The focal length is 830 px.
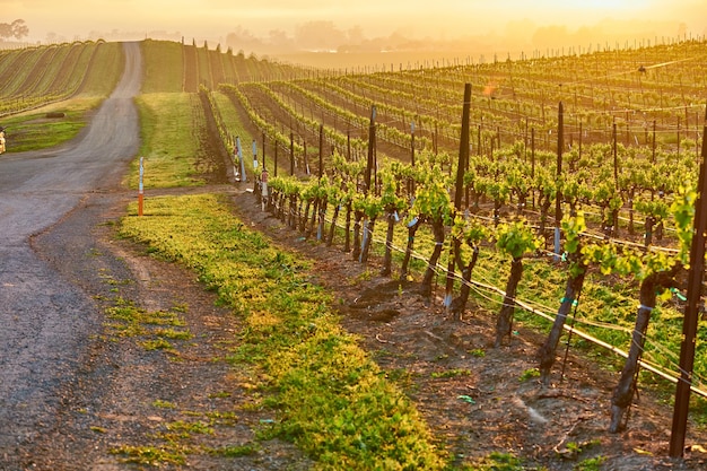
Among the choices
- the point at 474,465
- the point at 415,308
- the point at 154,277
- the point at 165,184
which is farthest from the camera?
the point at 165,184

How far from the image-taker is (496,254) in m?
34.0

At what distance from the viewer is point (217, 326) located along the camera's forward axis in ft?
73.2

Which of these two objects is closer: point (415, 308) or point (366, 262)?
point (415, 308)

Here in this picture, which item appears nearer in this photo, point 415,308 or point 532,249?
point 532,249

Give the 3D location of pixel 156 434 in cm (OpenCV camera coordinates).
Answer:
(-345, 348, 1454)

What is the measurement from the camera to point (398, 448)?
1389 cm

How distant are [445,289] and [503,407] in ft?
29.0

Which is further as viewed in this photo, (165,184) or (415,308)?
(165,184)

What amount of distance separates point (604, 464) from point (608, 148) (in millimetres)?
58432

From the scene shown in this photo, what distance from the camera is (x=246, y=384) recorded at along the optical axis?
17500 millimetres

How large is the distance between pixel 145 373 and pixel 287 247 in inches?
741

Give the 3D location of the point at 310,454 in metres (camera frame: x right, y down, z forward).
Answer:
(-0.73, 3.68, 13.96)

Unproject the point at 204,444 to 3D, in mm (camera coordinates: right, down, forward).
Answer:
(-2568, 3612, 14359)

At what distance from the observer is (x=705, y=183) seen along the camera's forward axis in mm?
12867

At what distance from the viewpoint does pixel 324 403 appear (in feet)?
52.3

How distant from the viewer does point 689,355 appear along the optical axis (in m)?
13.4

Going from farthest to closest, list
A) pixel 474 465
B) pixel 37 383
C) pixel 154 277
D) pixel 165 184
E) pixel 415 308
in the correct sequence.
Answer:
1. pixel 165 184
2. pixel 154 277
3. pixel 415 308
4. pixel 37 383
5. pixel 474 465

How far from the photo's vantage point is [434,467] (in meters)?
13.5

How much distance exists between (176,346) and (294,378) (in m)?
4.10

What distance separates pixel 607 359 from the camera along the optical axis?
19141mm

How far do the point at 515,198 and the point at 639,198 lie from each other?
2050 cm

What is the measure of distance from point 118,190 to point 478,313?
1767 inches
